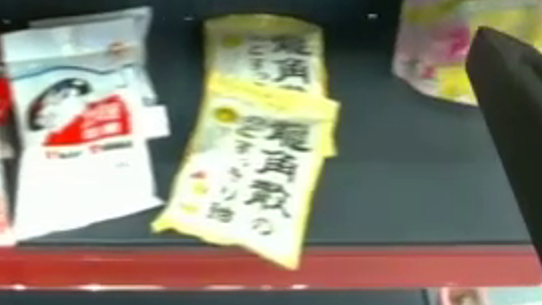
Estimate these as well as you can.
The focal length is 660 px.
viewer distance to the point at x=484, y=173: 70.4 cm
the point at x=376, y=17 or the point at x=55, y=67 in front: The point at x=55, y=67
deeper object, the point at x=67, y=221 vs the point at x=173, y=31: The point at x=173, y=31
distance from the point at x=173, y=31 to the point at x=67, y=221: 27.5 cm
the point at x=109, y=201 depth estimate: 61.4 cm
